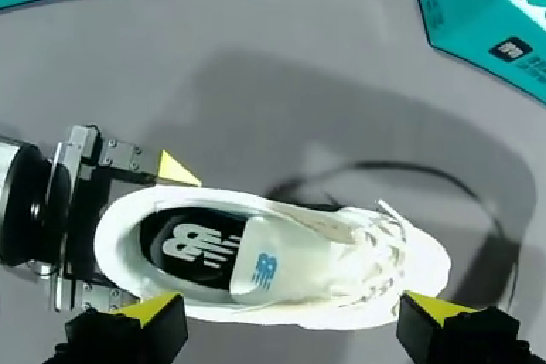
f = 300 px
Work out which of the dark insole and the white sneaker is closer to the camera.
The white sneaker.
Work out which of the tongue and the box at [475, 20] is closer to the camera.
The tongue.
how far apart the tongue at [283, 261] and the dark insole at [193, 242]
72 mm.
Can I get the width of the tongue?
61 mm.
